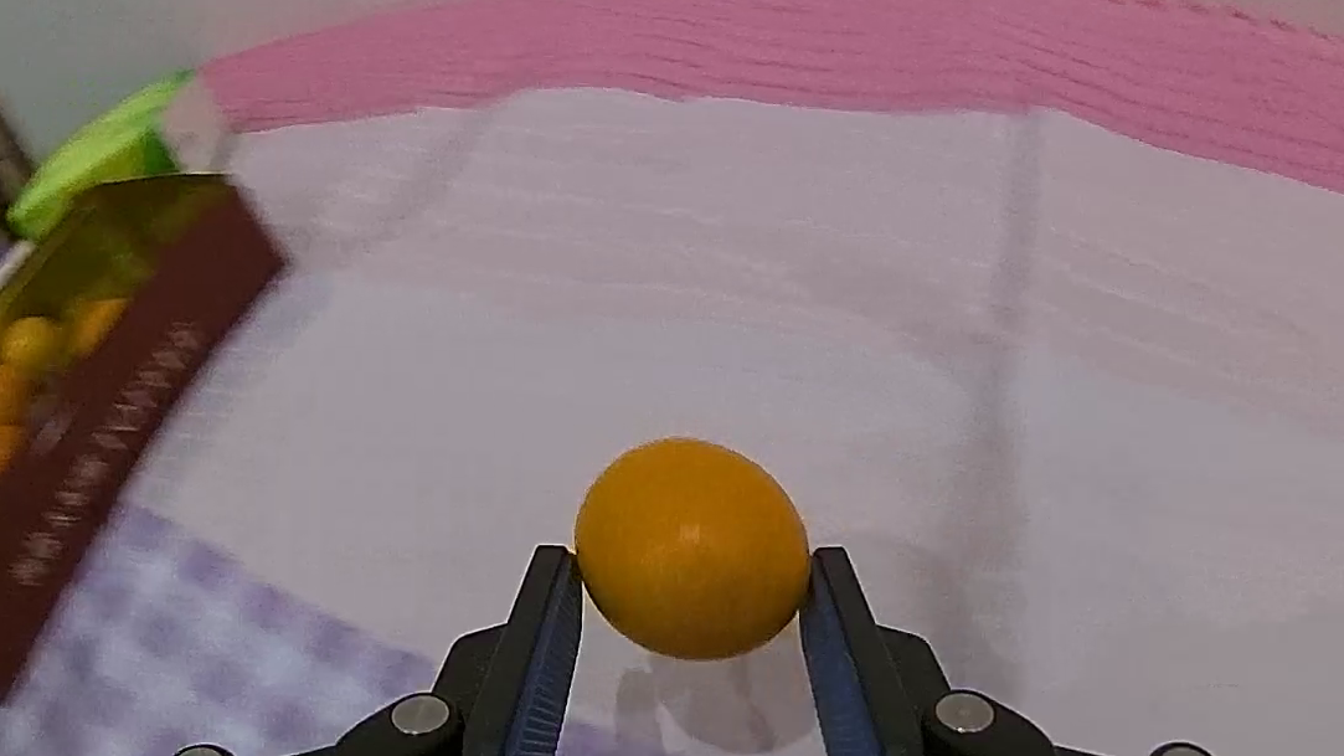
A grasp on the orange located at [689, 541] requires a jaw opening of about 3.6 centimeters.
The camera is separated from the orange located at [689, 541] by 10.8 centimeters.
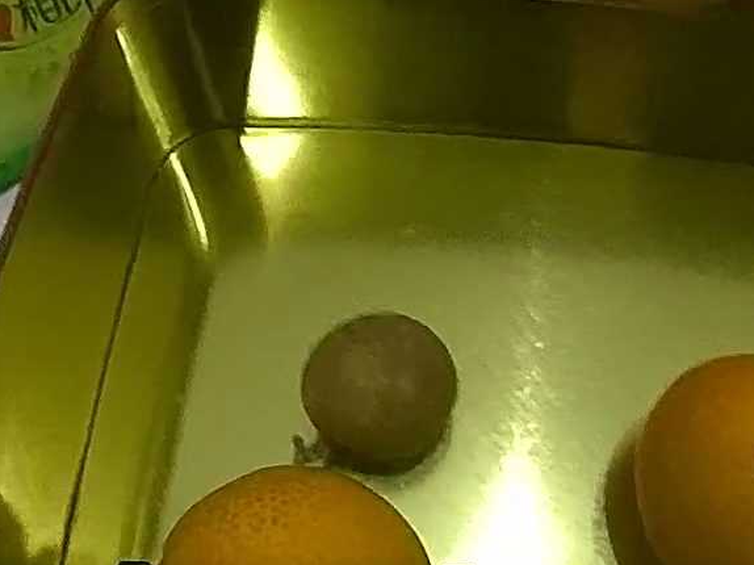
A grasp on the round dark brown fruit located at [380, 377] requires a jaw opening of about 2.4 centimeters.
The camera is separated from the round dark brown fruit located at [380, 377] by 12.5 centimeters.
